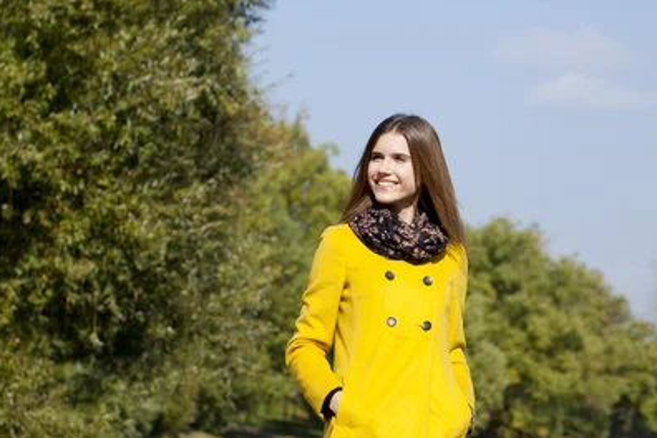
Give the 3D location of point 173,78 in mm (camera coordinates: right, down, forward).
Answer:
(-1846, -1668, 18447)

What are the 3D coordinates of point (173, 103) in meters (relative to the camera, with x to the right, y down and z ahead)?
(-1.80, -1.34, 18.00)

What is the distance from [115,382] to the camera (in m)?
21.2

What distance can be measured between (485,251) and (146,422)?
38.5 meters

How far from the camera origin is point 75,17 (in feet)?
57.7

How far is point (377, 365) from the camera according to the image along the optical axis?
5315 millimetres

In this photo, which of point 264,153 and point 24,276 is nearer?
point 24,276

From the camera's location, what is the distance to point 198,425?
4792cm

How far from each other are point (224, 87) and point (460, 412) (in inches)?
656

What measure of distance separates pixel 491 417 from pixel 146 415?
36309 millimetres

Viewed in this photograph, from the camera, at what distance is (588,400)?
7260cm

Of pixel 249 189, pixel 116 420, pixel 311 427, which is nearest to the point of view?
pixel 116 420

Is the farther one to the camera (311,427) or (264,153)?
(311,427)

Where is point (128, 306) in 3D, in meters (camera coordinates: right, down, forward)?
(-2.50, 1.09, 19.31)

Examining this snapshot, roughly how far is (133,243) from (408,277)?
12695 millimetres

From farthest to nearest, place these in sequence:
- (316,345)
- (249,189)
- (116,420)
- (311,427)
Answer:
(311,427)
(249,189)
(116,420)
(316,345)

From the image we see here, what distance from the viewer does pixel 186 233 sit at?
19.3 metres

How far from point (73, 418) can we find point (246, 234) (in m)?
8.36

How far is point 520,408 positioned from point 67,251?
54.7 m

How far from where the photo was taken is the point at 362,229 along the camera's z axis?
17.8 ft

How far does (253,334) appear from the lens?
24189 mm

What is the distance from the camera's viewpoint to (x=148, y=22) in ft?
62.2

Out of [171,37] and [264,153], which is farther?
[264,153]
